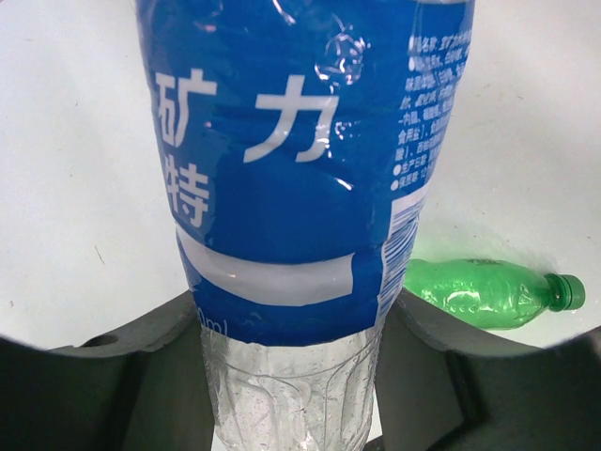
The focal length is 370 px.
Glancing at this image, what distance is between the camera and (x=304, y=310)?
0.078m

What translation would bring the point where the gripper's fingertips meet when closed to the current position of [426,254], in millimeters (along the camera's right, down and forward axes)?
(122, 7, 208)

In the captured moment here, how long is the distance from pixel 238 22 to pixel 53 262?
1.634ft

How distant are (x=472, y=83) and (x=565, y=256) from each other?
0.186 meters

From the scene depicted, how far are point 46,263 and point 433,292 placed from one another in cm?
45.4

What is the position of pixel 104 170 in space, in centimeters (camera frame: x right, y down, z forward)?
(-24.3, -7.1, 44.5)

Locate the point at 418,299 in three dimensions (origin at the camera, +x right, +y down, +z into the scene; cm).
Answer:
(3.3, 2.0, 10.5)

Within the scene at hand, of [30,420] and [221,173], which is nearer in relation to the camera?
[30,420]

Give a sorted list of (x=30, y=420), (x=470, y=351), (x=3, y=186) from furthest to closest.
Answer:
(x=3, y=186) → (x=470, y=351) → (x=30, y=420)

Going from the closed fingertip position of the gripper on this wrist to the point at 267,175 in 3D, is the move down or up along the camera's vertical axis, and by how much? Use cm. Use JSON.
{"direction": "up", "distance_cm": 2.7}

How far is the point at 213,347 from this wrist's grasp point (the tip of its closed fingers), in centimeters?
5.9

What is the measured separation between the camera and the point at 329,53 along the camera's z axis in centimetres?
6.3

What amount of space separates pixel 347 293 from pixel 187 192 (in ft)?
0.128

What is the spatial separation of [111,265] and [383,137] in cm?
44.2

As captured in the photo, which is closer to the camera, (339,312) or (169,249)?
(339,312)

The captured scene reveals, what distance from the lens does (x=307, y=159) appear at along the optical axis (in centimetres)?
6.5

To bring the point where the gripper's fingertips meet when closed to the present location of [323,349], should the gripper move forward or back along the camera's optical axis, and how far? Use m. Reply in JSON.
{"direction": "back", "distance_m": 0.062}

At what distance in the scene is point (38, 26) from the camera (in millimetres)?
482

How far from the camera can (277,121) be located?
0.063 m

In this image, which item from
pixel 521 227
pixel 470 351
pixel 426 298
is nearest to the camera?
pixel 470 351

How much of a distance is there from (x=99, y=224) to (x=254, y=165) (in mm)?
445

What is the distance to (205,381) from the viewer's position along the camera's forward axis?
4.17 inches

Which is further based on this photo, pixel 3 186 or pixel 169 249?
pixel 3 186

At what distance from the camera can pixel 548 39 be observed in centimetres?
34.6

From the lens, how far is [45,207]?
18.10 inches

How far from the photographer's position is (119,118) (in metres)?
0.445

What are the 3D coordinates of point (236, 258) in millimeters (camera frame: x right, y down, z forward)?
(-13, 6, 73)
